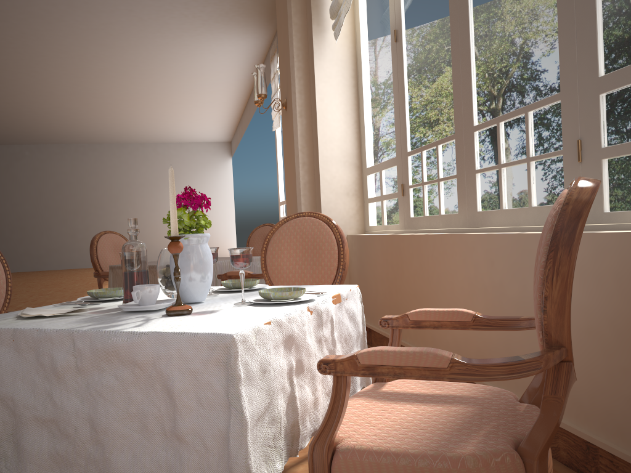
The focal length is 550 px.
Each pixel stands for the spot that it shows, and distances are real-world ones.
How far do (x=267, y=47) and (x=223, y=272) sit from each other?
669 centimetres

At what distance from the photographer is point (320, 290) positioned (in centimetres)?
156

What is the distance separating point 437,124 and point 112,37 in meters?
7.14

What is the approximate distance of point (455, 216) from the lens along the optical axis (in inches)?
113

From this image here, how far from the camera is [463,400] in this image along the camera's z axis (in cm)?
128

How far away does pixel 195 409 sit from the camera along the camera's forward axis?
0.98m

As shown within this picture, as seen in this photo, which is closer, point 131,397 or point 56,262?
point 131,397

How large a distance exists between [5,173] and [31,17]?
11.1 meters

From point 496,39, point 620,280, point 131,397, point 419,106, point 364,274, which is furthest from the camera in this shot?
point 364,274

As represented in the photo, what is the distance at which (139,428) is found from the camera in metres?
1.03

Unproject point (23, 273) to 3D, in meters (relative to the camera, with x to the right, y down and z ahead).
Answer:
(-8.82, 0.91, 16.49)

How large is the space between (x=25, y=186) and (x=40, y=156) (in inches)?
41.6

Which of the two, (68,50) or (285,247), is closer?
(285,247)

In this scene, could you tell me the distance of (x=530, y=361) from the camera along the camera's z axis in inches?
37.1

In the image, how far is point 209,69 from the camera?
1040cm

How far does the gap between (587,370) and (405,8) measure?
2.50 meters

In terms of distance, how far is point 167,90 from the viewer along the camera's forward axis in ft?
38.5

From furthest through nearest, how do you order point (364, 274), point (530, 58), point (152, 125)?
point (152, 125), point (364, 274), point (530, 58)

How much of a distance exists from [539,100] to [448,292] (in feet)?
3.22

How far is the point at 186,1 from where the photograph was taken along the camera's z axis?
24.0 feet

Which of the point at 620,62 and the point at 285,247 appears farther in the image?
the point at 285,247

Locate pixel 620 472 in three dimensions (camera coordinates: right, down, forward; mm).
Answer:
(907, 682, 1627)

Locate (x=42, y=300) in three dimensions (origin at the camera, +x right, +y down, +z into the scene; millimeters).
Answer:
(-4077, 863, 8170)
